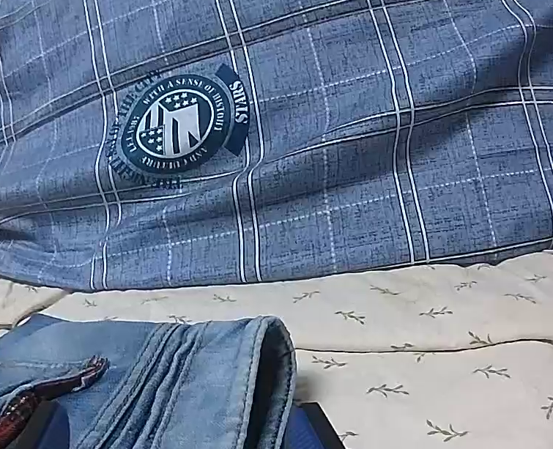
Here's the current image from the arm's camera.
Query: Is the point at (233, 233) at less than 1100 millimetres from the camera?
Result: Yes
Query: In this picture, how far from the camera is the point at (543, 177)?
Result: Around 390 millimetres
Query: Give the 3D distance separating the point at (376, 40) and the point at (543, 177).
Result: Around 211 millimetres
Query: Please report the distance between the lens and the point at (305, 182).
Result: Around 416 millimetres
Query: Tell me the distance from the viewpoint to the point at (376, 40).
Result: Around 433 millimetres
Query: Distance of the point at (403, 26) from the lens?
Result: Around 427 millimetres
